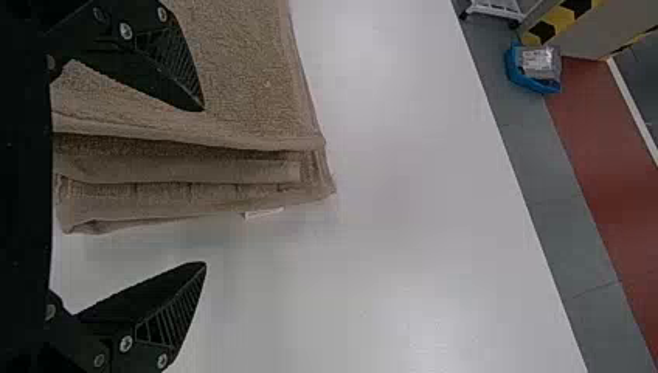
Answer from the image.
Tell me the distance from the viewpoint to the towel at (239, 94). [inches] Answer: Estimated at 9.4 inches.
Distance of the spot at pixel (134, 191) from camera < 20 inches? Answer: yes
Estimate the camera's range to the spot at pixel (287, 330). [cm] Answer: Maybe 21.4 centimeters.
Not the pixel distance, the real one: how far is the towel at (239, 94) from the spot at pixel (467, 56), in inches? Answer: 10.6 inches
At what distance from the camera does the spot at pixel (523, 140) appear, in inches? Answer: Around 66.1 inches.
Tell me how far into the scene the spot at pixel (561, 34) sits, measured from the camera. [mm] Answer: The camera is 1864 millimeters from the spot at pixel (561, 34).
